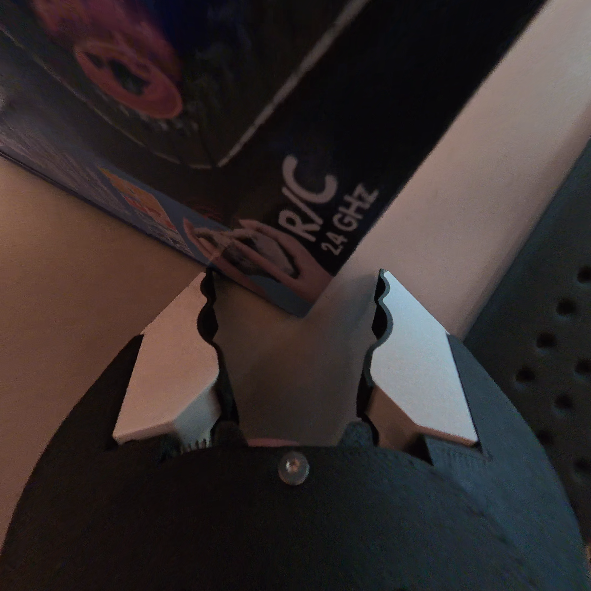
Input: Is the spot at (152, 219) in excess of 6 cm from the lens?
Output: Yes.
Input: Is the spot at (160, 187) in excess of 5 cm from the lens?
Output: Yes.
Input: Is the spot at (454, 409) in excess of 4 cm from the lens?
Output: Yes.
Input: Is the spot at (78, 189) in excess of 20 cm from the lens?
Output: No.
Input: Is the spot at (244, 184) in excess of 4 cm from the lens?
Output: Yes.
